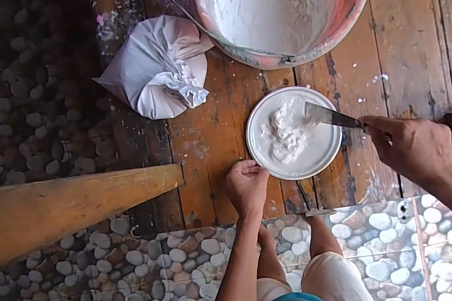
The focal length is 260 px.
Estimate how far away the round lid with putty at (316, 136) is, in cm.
51.5
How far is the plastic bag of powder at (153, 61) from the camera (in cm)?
48.2
